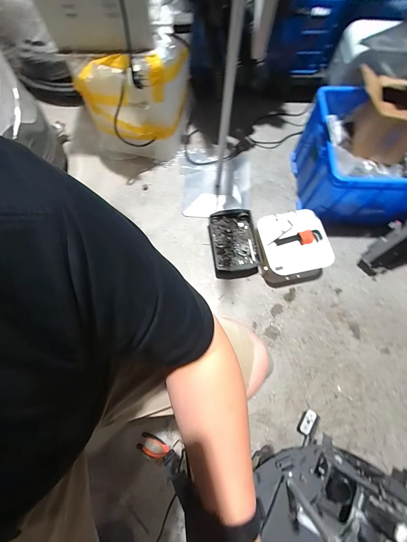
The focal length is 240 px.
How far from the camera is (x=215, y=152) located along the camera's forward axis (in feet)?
3.642

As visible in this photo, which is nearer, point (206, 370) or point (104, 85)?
point (206, 370)

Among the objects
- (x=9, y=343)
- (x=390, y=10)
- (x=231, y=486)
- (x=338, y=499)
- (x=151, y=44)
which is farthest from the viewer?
(x=390, y=10)

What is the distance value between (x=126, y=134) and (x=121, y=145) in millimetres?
262

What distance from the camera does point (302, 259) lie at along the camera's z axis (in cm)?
87.8

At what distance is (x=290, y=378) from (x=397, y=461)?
388 millimetres

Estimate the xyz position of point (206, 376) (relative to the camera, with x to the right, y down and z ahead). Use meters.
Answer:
(0.004, 0.125, 0.289)

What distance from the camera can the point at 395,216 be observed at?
2.970 feet

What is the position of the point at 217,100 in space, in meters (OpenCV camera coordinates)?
(0.056, -0.666, 0.953)

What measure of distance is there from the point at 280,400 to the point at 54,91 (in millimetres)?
1679

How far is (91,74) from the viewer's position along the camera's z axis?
29.84 inches

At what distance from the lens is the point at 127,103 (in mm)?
858

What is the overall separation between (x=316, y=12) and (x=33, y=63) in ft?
3.903

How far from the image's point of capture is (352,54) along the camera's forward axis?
87.2cm

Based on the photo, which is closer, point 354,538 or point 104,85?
point 354,538

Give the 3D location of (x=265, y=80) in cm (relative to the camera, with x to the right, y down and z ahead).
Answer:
(24.3, -74.3, 95.2)

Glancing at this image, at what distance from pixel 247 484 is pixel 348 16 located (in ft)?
4.834

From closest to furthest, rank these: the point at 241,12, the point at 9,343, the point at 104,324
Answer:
the point at 9,343
the point at 104,324
the point at 241,12

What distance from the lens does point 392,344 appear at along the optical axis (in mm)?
892

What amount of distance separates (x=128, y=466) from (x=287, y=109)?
169.5 cm

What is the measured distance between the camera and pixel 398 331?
0.903 meters

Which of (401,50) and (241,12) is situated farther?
(401,50)

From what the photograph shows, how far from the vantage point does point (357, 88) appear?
86.0 cm
